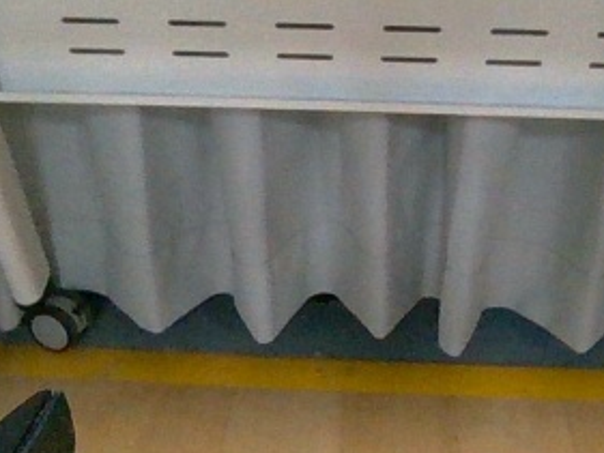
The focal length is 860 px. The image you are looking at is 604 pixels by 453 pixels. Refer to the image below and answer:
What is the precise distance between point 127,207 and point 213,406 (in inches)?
8.53

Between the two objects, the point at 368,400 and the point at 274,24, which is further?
the point at 368,400

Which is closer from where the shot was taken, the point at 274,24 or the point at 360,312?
the point at 274,24

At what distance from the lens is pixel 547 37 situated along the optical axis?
70.8 centimetres

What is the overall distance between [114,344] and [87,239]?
0.12 metres

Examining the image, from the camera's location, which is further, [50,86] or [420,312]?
[420,312]

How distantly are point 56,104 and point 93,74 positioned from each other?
0.10 meters

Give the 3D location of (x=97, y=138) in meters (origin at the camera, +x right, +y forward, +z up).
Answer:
(-0.195, 0.826, 0.085)

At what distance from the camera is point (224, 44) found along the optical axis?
730 mm

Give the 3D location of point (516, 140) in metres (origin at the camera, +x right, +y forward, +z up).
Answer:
(0.204, 0.809, 0.082)

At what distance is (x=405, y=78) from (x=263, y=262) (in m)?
0.24

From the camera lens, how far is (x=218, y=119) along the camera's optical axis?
32.13 inches

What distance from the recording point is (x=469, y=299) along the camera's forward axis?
881 millimetres

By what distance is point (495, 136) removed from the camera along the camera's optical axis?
30.87 inches

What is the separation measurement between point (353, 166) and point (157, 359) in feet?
0.96

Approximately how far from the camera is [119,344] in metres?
0.92

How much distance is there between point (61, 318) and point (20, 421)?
2.851 feet

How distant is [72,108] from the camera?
83.5 cm

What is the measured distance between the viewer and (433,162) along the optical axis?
840mm

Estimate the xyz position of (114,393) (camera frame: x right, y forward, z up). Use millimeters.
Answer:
(-187, 868, -168)

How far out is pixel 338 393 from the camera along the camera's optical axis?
87.9cm
